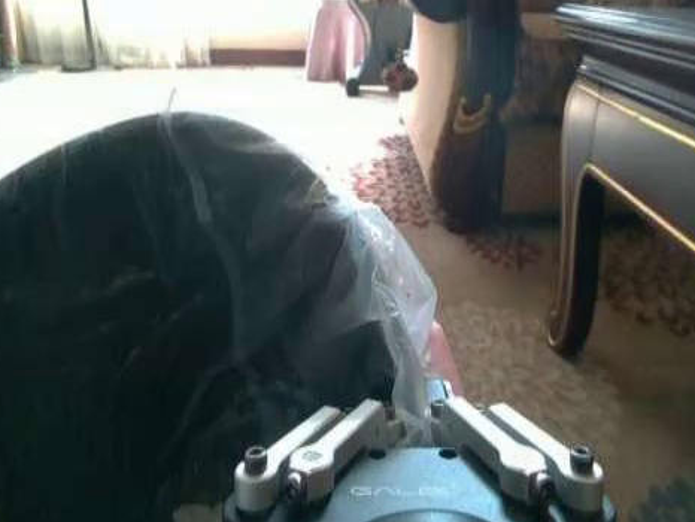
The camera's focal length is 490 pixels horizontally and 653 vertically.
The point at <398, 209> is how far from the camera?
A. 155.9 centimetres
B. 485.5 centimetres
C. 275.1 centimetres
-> A. 155.9 centimetres
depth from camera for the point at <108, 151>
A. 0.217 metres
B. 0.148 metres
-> A. 0.217 metres
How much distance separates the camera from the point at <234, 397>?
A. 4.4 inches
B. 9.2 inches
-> B. 9.2 inches
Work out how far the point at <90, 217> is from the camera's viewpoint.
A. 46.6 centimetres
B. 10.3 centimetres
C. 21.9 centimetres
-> C. 21.9 centimetres
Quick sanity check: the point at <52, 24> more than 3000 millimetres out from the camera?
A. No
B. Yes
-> B. Yes
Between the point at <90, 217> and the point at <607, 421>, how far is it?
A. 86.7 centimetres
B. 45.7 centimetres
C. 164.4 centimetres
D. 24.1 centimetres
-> A. 86.7 centimetres
